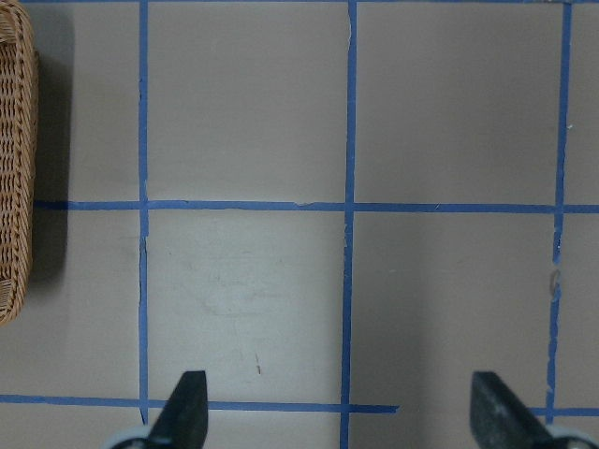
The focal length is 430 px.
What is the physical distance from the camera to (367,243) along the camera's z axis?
0.504 metres

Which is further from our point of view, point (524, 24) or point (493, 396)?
point (524, 24)

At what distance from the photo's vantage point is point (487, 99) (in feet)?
1.621

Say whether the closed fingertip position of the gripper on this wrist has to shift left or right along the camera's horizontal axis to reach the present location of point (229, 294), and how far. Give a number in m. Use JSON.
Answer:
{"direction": "left", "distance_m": 0.097}

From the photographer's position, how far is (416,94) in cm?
49.5

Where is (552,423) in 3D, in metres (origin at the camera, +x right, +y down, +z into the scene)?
(0.295, 0.232, 0.509)

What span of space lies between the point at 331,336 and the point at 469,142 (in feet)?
0.900

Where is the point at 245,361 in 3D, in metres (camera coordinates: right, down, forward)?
(-0.066, 0.160, 0.513)

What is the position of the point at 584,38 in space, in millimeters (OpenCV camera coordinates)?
(320, -213, 489)

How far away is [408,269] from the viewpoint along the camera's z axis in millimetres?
504

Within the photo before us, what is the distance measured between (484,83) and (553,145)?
0.106 metres

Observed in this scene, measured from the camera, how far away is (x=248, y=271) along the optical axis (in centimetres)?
50.8

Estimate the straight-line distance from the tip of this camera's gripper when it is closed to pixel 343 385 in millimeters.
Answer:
377

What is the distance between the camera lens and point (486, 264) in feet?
1.649

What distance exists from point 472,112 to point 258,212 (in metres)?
0.270

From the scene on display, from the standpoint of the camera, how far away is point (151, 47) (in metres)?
0.499

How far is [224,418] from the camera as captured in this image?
51.6 centimetres

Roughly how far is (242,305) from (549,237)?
36.4 cm

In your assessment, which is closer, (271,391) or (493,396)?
(493,396)

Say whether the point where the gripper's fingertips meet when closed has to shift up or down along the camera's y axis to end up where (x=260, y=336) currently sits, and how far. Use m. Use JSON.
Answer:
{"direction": "down", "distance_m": 0.072}

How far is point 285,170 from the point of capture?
50.2 cm

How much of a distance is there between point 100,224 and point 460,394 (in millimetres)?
466

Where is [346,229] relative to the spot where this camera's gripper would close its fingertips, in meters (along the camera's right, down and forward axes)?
(0.040, -0.054, 0.344)

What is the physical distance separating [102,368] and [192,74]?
0.362m
